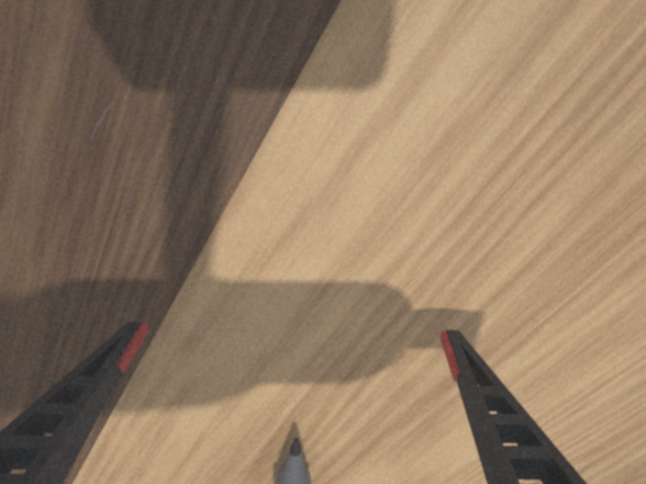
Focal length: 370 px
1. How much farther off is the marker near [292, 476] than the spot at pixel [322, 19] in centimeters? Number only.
8.0
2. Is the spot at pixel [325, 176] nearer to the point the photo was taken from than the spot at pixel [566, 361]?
yes
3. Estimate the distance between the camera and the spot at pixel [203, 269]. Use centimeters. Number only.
12.8
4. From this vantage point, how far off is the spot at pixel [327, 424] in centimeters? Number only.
17.4
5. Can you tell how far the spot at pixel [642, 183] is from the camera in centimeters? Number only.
11.3
